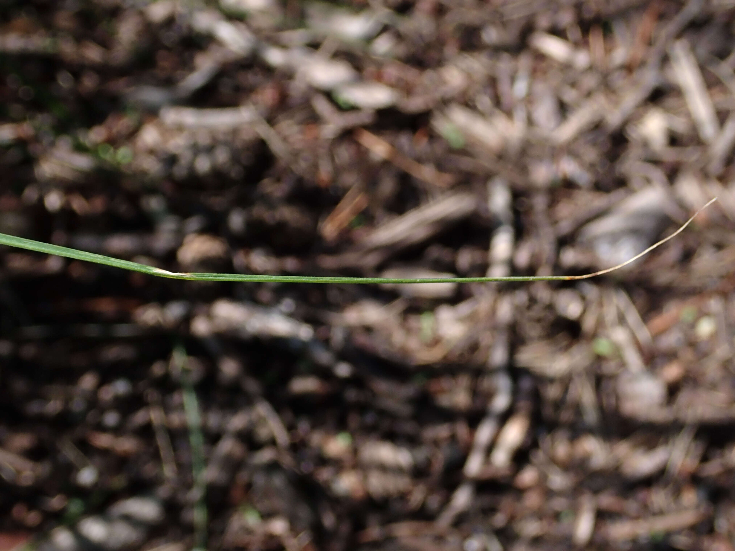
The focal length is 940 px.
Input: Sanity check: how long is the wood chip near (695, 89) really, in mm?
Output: 38 millimetres
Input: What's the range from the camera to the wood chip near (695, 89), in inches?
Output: 13 inches
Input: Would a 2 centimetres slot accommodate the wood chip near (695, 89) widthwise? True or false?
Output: True
